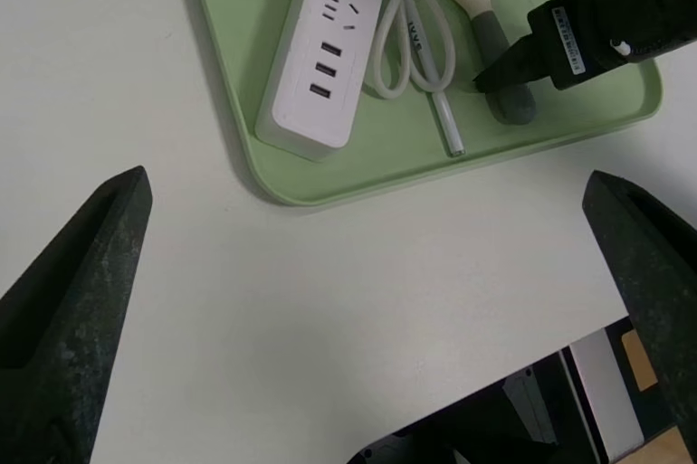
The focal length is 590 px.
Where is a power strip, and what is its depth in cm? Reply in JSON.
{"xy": [331, 20], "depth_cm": 34.3}
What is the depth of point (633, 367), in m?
0.575
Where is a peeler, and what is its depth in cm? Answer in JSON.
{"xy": [512, 101], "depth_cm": 40.9}
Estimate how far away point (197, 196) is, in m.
0.324
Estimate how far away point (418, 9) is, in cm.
41.3
